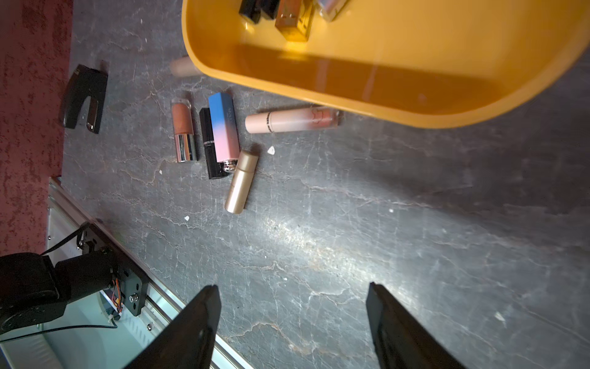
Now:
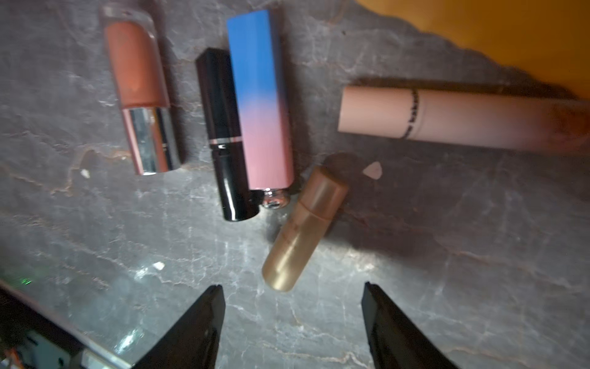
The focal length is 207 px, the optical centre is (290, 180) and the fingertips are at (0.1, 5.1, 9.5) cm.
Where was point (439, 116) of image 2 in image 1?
[276, 120]
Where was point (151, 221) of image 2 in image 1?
[185, 192]
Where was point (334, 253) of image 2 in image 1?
[260, 197]
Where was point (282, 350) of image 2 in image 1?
[242, 265]
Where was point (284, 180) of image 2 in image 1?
[228, 156]
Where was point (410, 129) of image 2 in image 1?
[268, 127]
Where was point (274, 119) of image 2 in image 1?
[224, 130]
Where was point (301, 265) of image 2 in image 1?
[242, 200]
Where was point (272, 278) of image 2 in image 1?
[227, 205]
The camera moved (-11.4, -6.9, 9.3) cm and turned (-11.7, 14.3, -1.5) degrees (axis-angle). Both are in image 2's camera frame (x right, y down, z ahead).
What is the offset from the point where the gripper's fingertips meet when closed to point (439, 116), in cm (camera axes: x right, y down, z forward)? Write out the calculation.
Match in image 1: (276, 120)
Lens distortion: small
Without the rotation = (276, 120) rotated by (11.7, -14.3, 1.5) degrees = (221, 65)
Shift in x = 221 - 439 = -218 px
Pixels from centre = 221 - 290 = -69 px
Depth = (focal length * move right - pixels from centre * move ahead) / shift = (207 * (-11.4) - (-69) * 9.3) / (-218) = (-2359.8 - (-641.7)) / (-218) = -1718.1 / (-218) = 7.9 cm
Right of the camera = (x - centre x) * depth / focal length = (439 - 290) * 7.9 / 207 = 5.7 cm
Down from the camera = (y - centre y) * depth / focal length = (116 - 180) * 7.9 / 207 = -2.4 cm
From the fingertips = (right, down, depth) - fingertips = (5.7, -2.4, 7.9) - (0.1, 5.1, 9.5) = (5.6, -7.5, -1.6) cm
Would the fingertips close on that exact spot? no
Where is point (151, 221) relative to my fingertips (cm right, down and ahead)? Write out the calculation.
Match in image 1: (185, 192)
Lens distortion: small
Without the rotation = (185, 192) rotated by (11.7, -14.3, 1.5) degrees = (107, 143)
Shift in y = 143 - 221 = -78 px
Pixels from centre = 143 - 180 = -37 px
Depth = (focal length * move down - pixels from centre * move ahead) / shift = (207 * (-6.9) - (-37) * 9.3) / (-78) = (-1428.3 - (-344.1)) / (-78) = -1084.2 / (-78) = 13.9 cm
Right of the camera: about -9.3 cm
Down from the camera: about 2.6 cm
From the fingertips = (right, down, depth) - fingertips = (-9.3, 2.6, 13.9) - (0.1, 5.1, 9.5) = (-9.4, -2.5, 4.4) cm
Would the fingertips close on that exact spot? no
